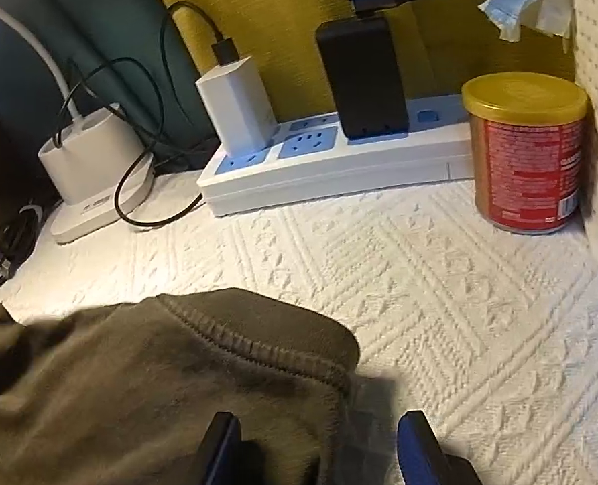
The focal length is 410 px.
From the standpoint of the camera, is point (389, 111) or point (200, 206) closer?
point (389, 111)

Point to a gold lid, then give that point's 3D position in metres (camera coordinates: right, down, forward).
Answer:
(525, 96), at (0.094, -0.067, 0.150)

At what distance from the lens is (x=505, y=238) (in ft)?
0.572

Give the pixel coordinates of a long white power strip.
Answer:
(324, 163)

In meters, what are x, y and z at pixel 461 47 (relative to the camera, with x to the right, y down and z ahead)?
(0.097, -0.125, 0.223)

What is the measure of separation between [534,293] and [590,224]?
4.7cm

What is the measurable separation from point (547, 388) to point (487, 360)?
0.96 inches

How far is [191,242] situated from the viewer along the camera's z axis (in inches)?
9.86

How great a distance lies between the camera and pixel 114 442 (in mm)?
129

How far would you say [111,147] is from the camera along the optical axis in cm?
32.8

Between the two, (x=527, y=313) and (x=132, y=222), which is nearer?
(x=527, y=313)

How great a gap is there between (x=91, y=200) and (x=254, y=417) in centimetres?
29.2

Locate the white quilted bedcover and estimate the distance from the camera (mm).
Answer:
(559, 358), 120 mm

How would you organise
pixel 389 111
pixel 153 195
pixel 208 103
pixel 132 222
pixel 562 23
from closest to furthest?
pixel 562 23, pixel 389 111, pixel 208 103, pixel 132 222, pixel 153 195

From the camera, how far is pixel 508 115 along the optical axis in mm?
145

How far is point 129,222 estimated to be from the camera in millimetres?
280

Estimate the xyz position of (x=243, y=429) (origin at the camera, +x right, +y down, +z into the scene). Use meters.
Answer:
(-0.018, 0.059, 0.120)

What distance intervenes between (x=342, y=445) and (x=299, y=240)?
0.116m

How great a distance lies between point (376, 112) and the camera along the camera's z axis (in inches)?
8.53

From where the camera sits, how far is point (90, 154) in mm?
322
